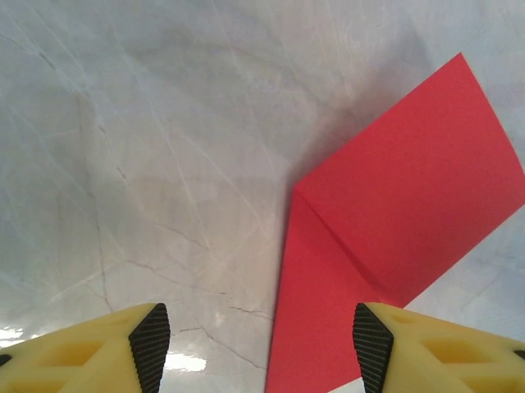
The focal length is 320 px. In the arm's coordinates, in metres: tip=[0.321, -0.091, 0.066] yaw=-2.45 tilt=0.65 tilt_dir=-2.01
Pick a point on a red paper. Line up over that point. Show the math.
Red paper: pixel (414, 191)
Spot straight below the gripper: (191, 264)
Offset right in the image ≈ 0.107 m
Offset up in the image ≈ 0.024 m
Image right, in the arm's axes = (cos(yaw), sin(yaw)) = (cos(-2.45), sin(-2.45)) = (-0.770, -0.638)
Image up, in the arm's axes = (-sin(yaw), cos(yaw)) = (0.638, -0.770)
Move = offset right × image right + offset up × image up = 0.107 × (-0.770, -0.638) + 0.024 × (0.638, -0.770) = (-0.067, -0.087) m
New position = tip + move = (0.321, -0.091) + (-0.067, -0.087) = (0.254, -0.178) m
Distance to move = √((-0.067)² + (-0.087)²) = 0.110 m
Lined up to begin with (within 0.02 m)? 0.110 ≥ 0.02, so no
